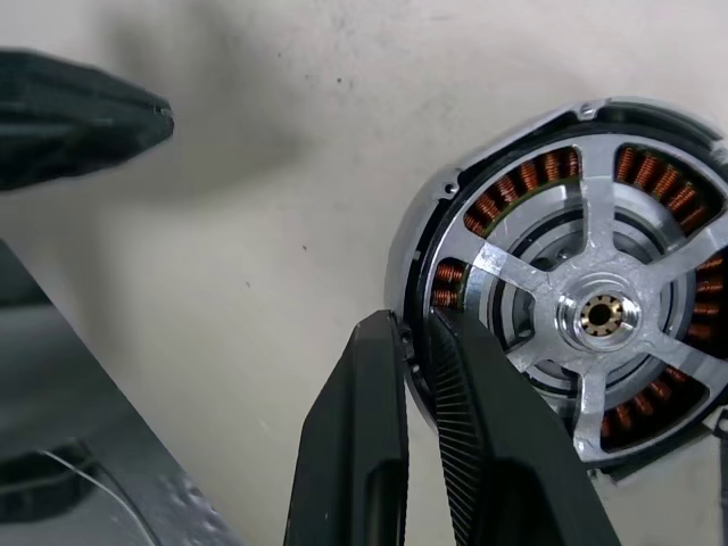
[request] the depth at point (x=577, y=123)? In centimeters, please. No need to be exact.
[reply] Around 9 centimeters.
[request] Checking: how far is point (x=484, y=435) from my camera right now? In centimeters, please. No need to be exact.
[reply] 6 centimeters or so.
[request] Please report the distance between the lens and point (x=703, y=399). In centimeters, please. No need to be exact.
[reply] Point (x=703, y=399) sits about 9 centimeters away.
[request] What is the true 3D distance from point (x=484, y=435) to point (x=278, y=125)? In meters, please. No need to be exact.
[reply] Estimated: 0.14 meters.
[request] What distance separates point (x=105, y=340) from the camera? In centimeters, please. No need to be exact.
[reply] Close to 16 centimeters.
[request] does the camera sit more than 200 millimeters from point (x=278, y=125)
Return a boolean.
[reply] false
